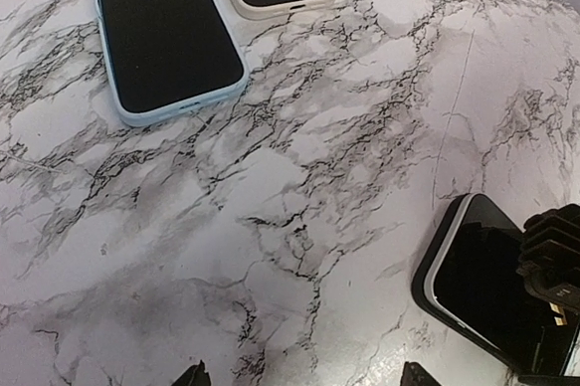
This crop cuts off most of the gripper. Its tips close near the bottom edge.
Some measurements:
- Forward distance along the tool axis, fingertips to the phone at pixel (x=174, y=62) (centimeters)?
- approximately 12.0 centimeters
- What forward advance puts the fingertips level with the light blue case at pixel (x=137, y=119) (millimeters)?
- approximately 95 millimeters
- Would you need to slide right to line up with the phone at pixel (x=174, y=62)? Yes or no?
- no
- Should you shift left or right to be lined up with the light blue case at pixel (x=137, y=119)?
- left
